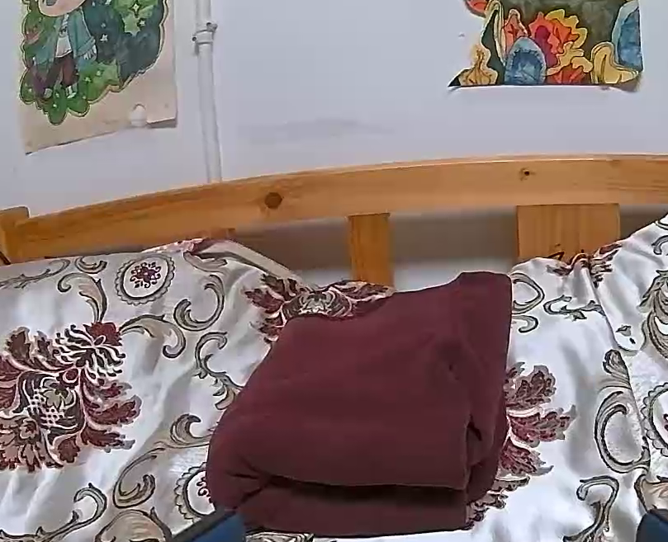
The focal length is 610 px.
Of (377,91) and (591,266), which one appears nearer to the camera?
(591,266)

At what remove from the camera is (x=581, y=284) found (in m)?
0.545

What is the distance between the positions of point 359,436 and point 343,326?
0.719 feet

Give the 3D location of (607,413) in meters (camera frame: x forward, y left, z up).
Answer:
(0.395, -0.193, -0.099)

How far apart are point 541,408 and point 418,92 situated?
434mm

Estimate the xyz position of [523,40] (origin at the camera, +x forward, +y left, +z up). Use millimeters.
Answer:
(680, -214, 286)

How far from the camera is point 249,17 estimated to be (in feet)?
2.402

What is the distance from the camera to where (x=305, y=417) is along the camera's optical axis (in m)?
0.388

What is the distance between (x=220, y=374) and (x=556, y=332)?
12.41 inches

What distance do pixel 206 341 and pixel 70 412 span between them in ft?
0.549

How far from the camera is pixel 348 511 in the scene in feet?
1.182

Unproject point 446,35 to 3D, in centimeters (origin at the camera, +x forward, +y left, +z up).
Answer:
(69.7, -12.4, 28.8)

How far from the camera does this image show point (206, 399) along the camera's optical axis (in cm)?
54.0

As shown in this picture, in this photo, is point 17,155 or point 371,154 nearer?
point 371,154

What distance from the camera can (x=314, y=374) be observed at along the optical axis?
0.449 m

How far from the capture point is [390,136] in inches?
28.79

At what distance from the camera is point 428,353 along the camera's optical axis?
1.387ft

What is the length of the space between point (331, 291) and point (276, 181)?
0.471 ft

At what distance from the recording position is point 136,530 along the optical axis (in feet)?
1.271

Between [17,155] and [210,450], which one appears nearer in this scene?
[210,450]

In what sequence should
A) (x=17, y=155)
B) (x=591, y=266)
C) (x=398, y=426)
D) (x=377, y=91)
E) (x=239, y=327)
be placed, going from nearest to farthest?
(x=398, y=426), (x=591, y=266), (x=239, y=327), (x=377, y=91), (x=17, y=155)

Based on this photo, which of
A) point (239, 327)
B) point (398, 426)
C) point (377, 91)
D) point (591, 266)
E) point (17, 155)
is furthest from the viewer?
point (17, 155)

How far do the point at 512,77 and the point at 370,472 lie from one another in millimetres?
527
